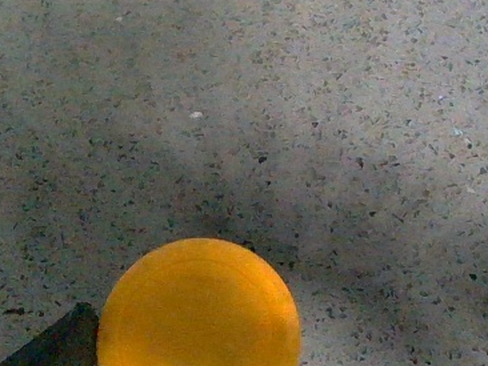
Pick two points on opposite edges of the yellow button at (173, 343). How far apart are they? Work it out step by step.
Actual size: about 3.7 cm
Edges: (98, 343), (300, 343)
Size in pixels = 300 - 98 = 202 px
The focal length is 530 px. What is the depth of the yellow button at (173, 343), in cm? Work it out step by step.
Distance from the camera = focal length * actual size / size in pixels = 530 * 3.7 / 202 = 9.7 cm
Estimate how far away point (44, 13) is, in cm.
21.9
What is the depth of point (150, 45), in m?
0.212
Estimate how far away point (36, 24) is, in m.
0.217
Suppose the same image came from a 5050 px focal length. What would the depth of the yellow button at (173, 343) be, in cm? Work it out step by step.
Distance from the camera = focal length * actual size / size in pixels = 5050 * 3.7 / 202 = 92.5 cm
